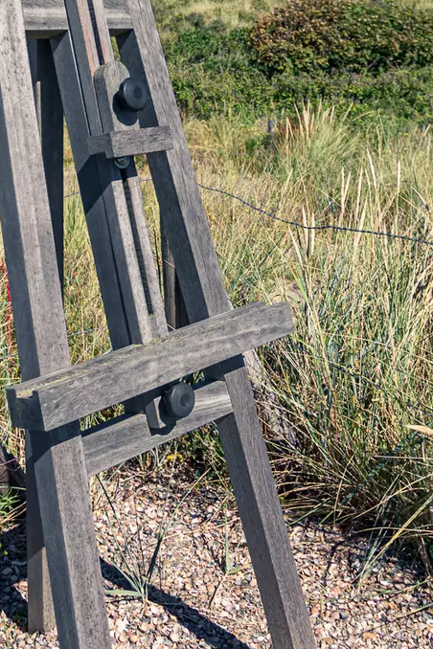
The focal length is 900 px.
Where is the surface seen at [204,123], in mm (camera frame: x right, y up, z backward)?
(-129, 2228, -9743)

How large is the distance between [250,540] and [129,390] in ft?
2.04

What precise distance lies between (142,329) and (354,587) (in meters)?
1.19

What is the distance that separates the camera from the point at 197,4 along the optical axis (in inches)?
981

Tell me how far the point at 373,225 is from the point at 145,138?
88.2 inches

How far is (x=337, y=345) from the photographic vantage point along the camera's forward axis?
3364 mm

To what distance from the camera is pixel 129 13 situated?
2079 mm

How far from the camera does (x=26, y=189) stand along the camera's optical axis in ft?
6.06

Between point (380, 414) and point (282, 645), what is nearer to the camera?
point (282, 645)

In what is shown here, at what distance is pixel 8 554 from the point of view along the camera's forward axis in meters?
2.89

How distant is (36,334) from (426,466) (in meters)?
1.53

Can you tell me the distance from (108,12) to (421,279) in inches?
73.5

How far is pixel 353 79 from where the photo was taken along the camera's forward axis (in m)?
16.4

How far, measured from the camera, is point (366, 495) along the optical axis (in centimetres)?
308

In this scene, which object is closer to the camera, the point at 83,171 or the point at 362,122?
the point at 83,171

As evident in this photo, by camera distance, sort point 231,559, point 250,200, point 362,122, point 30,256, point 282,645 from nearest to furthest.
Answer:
point 30,256
point 282,645
point 231,559
point 250,200
point 362,122

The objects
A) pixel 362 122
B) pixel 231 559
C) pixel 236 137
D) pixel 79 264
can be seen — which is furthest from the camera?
pixel 362 122

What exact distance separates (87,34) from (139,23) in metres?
0.18

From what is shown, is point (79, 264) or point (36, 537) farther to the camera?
point (79, 264)

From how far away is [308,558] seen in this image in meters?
2.95

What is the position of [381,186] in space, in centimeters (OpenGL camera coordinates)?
(83, 70, -450)

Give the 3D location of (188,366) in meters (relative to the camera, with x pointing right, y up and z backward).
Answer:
(-0.06, -0.09, -2.06)

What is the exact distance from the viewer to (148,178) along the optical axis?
7435mm
